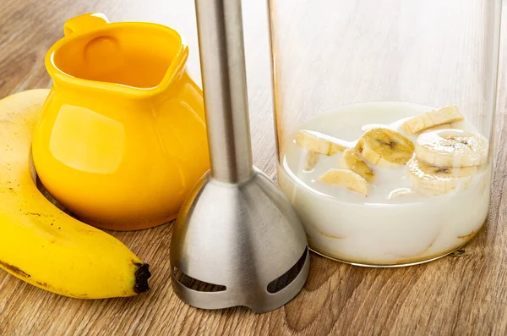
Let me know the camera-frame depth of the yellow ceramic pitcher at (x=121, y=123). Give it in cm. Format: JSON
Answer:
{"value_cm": 56.7}
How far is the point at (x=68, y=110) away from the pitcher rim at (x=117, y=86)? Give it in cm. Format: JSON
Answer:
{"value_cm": 3.1}
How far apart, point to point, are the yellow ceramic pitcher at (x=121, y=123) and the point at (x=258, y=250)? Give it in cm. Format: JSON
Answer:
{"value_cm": 9.6}
